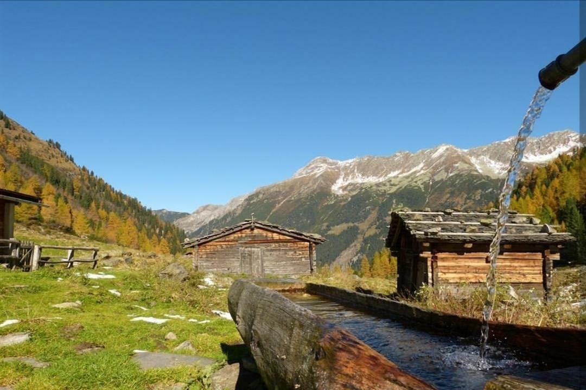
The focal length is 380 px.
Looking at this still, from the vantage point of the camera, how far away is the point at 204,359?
6352mm

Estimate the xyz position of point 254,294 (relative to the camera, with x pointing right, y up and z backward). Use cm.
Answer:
(-55, -143, -550)

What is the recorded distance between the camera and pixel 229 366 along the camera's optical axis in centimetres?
567

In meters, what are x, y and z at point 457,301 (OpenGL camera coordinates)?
(4.39, -2.85, -10.18)

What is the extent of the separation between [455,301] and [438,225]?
7261mm

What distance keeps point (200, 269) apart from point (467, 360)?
1112 inches

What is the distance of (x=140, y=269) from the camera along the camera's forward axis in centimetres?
1980

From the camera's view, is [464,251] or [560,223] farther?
[560,223]

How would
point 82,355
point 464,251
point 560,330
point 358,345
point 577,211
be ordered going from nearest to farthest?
point 358,345, point 560,330, point 82,355, point 464,251, point 577,211

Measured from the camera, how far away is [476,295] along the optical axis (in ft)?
32.5

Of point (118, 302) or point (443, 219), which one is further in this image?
point (443, 219)

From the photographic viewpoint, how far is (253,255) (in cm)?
3206

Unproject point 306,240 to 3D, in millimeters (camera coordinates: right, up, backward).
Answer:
(1133, -3839, -32562)

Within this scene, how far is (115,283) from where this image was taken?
13773 millimetres

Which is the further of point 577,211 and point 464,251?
point 577,211

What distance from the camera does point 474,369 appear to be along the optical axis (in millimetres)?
5148

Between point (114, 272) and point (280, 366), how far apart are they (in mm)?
15712

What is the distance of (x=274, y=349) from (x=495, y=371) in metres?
3.02

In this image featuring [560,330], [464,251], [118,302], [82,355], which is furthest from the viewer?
[464,251]

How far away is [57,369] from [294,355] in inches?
164

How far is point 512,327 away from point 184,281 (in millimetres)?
13625

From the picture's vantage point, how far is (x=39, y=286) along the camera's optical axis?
37.6ft

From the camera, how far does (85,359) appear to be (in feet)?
19.9
